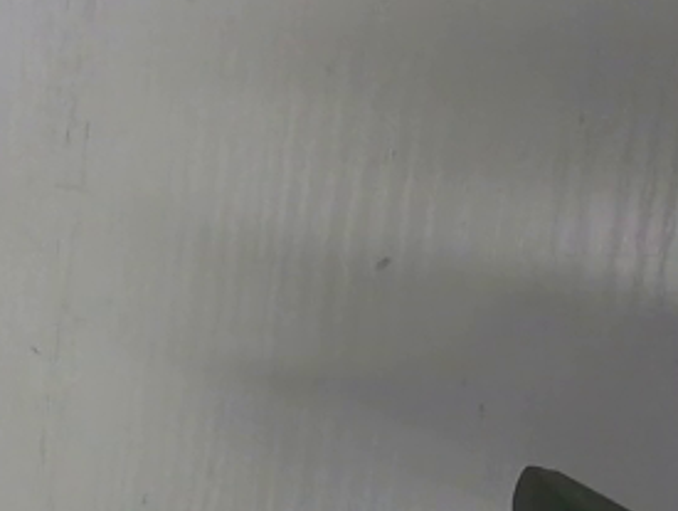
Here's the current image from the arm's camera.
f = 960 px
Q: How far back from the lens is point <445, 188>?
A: 7.8 inches
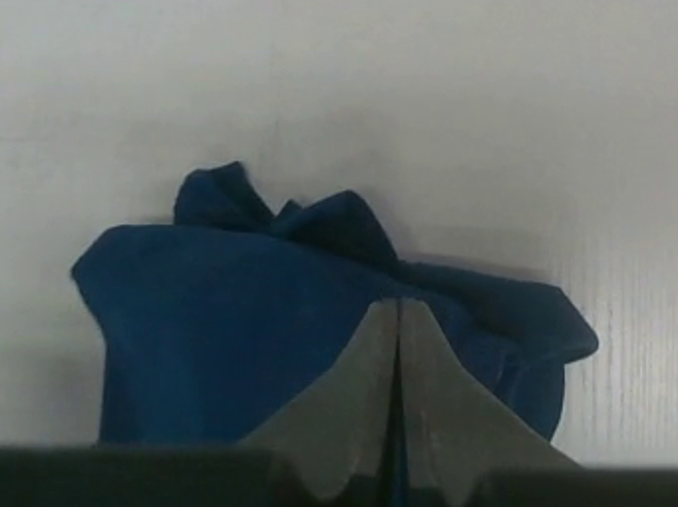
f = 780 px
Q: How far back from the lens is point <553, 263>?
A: 12.8 inches
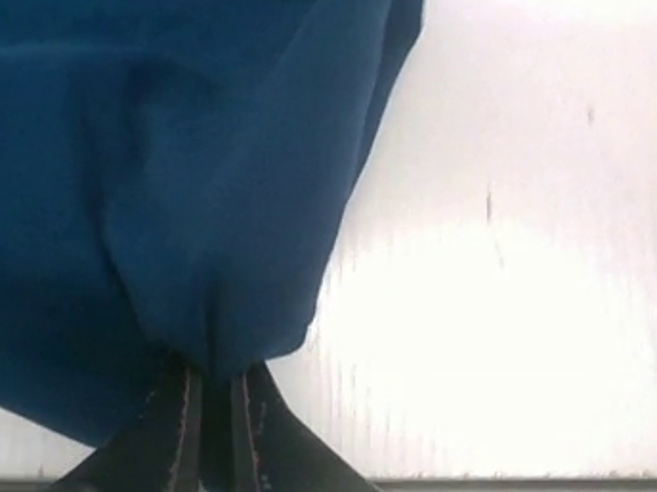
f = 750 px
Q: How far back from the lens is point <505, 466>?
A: 9.6 inches
